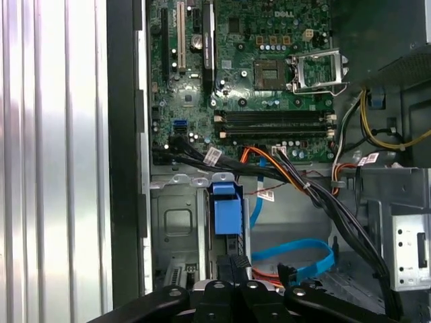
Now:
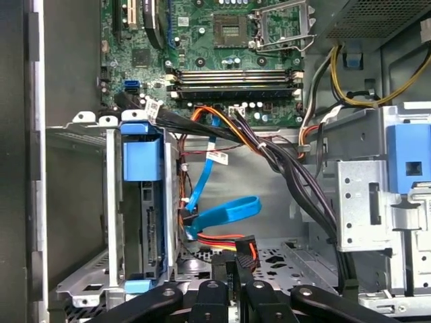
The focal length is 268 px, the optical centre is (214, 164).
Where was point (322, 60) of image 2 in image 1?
[351, 101]
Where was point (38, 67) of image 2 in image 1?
[142, 138]
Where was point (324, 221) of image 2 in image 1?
[371, 259]
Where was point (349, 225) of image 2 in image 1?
[401, 269]
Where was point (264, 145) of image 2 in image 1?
[309, 184]
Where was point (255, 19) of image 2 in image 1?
[292, 64]
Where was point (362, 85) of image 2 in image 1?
[384, 123]
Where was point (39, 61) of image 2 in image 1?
[143, 132]
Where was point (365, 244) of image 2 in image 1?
[414, 284]
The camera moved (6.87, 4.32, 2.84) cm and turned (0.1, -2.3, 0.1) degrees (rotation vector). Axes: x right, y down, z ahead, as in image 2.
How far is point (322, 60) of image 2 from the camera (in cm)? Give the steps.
Match in image 1: (351, 101)
Lens distortion: small
With the camera's turn undone = (351, 101) rotated by (-0.1, 2.3, -0.1) degrees = (365, 100)
Shift in x = 365 − 322 = 43 px
Pixels from centre = 365 − 214 = 151 px
Depth = (focal length × move right − pixels from centre × move ahead) ÷ shift = (268 × 6.87 − 151 × 2.84) ÷ 43 = (1841.16 − 428.84) ÷ 43 = 1412.32 ÷ 43 = 32.8 cm
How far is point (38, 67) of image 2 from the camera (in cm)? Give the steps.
Match in image 1: (142, 138)
Lens distortion: small
With the camera's turn undone = (142, 138) rotated by (-0.1, 2.3, -0.1) degrees = (153, 139)
Shift in x = 153 − 38 = 115 px
Pixels from centre = 153 − 214 = -61 px
Depth = (focal length × move right − pixels from centre × move ahead) ÷ shift = (268 × 6.87 − (-61) × 2.84) ÷ 115 = (1841.16 − (-173.24)) ÷ 115 = 2014.4 ÷ 115 = 17.5 cm
